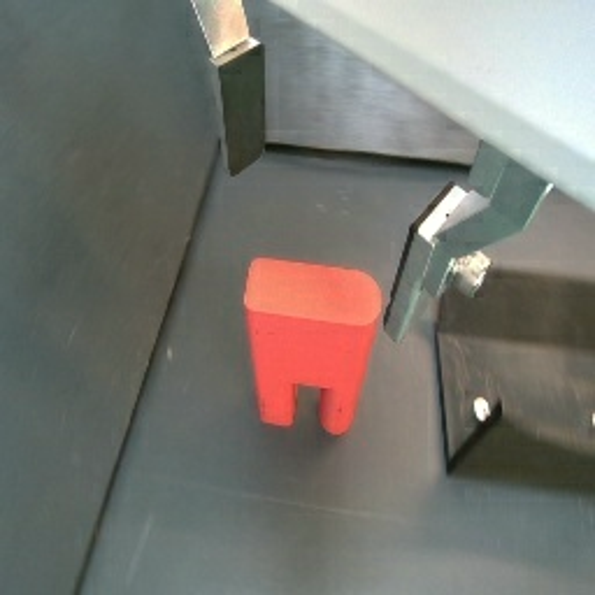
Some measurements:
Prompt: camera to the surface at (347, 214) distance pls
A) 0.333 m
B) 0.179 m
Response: A) 0.333 m

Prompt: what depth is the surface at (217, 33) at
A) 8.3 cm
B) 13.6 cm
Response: B) 13.6 cm

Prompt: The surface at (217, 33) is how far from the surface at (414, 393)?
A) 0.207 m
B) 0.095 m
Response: A) 0.207 m

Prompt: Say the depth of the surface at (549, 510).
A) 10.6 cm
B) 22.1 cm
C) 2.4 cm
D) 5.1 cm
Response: B) 22.1 cm

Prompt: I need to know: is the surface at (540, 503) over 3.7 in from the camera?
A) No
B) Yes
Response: B) Yes

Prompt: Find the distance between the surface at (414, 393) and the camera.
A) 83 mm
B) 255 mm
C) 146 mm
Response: B) 255 mm

